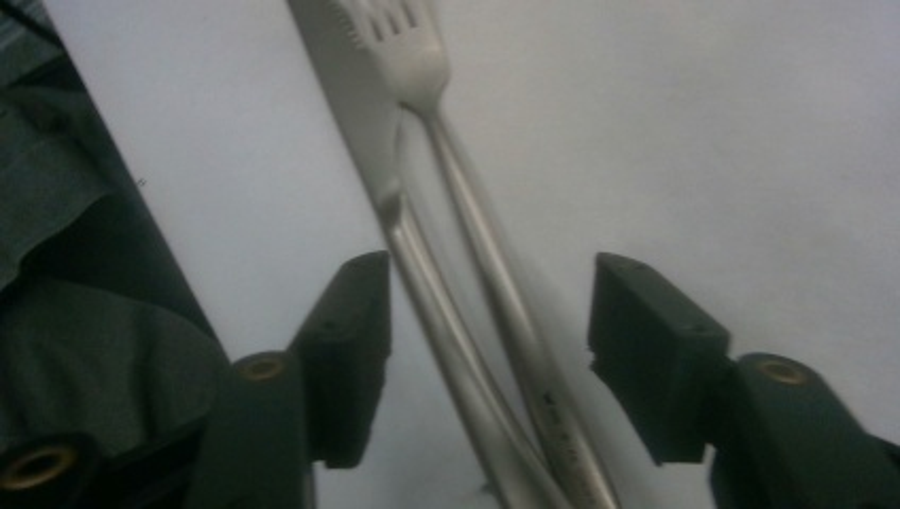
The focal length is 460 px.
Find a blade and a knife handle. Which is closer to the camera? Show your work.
Blade: at (355, 88), depth ~ 15.2 cm
Knife handle: at (527, 488), depth ~ 12.2 cm
Compare the depths: 12.2 < 15.2
Closer to the camera: knife handle
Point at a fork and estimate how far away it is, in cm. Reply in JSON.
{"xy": [395, 24], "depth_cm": 15.4}
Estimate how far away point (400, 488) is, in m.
0.13
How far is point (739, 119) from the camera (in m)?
0.13
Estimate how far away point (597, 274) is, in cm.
9.6
